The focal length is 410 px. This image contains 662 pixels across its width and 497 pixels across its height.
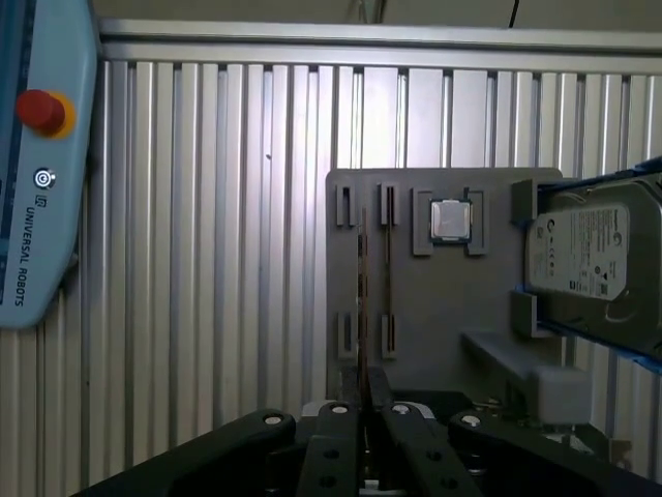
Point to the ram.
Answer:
[362,281]

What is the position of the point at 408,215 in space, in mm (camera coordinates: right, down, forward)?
(65, -31, 348)

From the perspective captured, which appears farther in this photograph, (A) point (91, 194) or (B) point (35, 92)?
(A) point (91, 194)

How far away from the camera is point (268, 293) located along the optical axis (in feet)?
1.176

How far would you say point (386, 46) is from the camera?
0.357 meters

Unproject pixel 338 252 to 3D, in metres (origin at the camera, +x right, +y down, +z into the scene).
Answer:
(0.006, -0.001, 0.353)

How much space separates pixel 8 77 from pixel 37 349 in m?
0.229

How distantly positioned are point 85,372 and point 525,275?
396 mm

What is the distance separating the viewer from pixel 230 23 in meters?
0.351

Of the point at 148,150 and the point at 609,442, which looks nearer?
the point at 609,442

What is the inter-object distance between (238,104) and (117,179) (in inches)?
4.91

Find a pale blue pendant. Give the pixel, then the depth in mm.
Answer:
[41, 207], 317 mm

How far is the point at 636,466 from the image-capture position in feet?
1.203

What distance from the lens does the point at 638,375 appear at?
1.190 feet

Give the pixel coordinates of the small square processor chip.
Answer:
(452, 220)

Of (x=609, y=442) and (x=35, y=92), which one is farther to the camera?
(x=35, y=92)

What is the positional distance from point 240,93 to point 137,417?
0.985 ft

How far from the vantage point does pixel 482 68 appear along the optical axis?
35.4 centimetres

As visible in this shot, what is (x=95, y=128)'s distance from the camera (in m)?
0.353

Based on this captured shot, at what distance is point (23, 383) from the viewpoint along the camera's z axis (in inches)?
14.17
